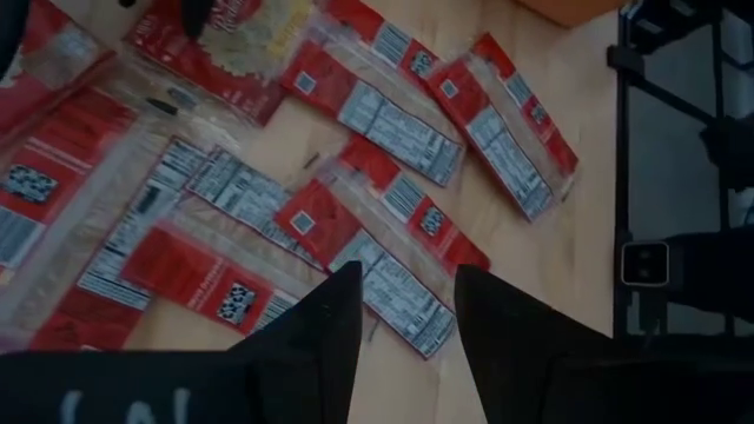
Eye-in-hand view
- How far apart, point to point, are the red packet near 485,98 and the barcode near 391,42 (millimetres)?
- 97 millimetres
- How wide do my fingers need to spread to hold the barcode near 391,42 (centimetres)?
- 2.7 centimetres
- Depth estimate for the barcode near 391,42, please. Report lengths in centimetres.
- 32.2 centimetres
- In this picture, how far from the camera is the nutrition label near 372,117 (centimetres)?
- 30.8 centimetres
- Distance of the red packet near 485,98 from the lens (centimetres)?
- 34.3 centimetres
